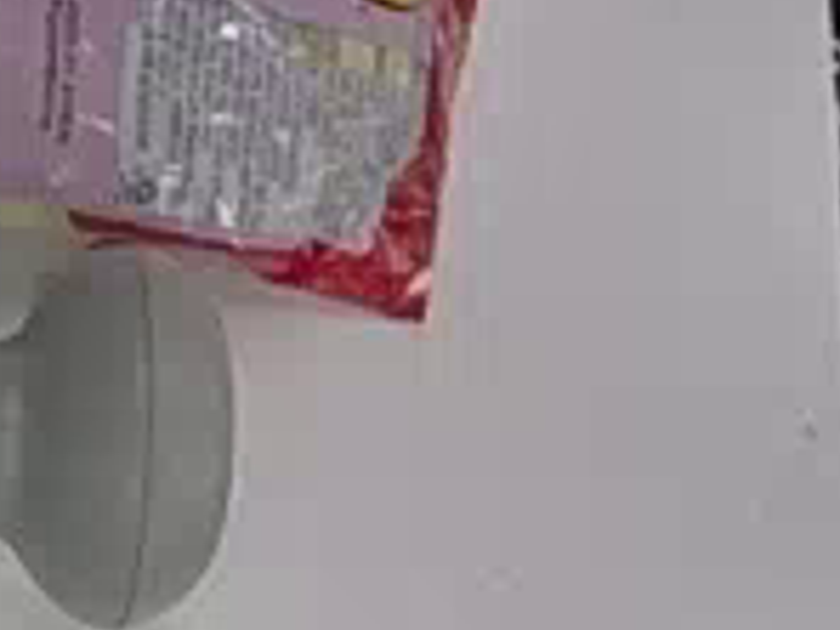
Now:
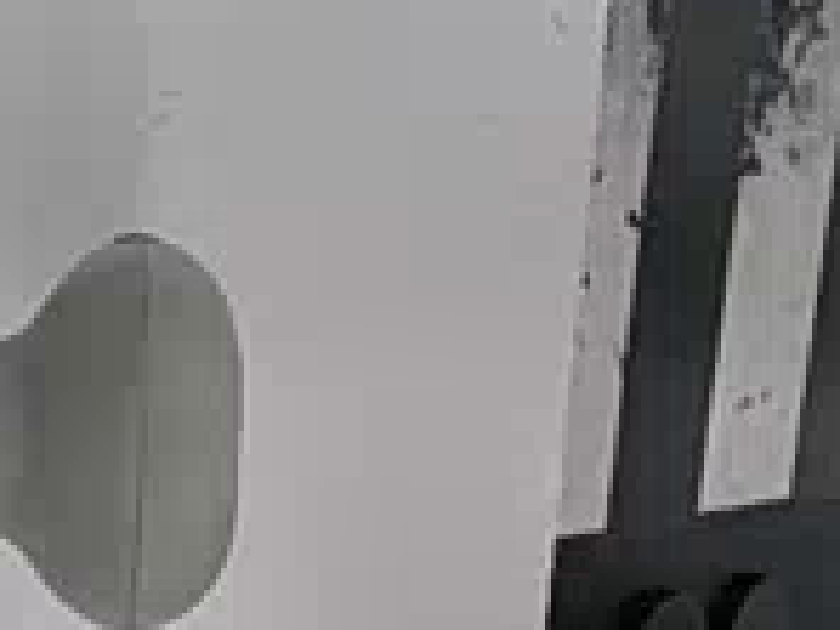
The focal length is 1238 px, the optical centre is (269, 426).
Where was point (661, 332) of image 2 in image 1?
out of view
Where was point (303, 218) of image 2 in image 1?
out of view
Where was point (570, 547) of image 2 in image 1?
out of view
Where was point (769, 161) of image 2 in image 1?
out of view
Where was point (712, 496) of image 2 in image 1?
out of view
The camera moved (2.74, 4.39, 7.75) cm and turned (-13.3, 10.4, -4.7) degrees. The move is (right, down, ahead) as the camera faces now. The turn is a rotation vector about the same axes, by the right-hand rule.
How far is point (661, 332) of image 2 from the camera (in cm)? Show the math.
Match in image 1: out of view, so can't triangulate
Depth ≈ 207.7 cm
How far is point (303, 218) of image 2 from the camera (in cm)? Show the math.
Match in image 1: out of view, so can't triangulate
Depth ≈ 37.9 cm
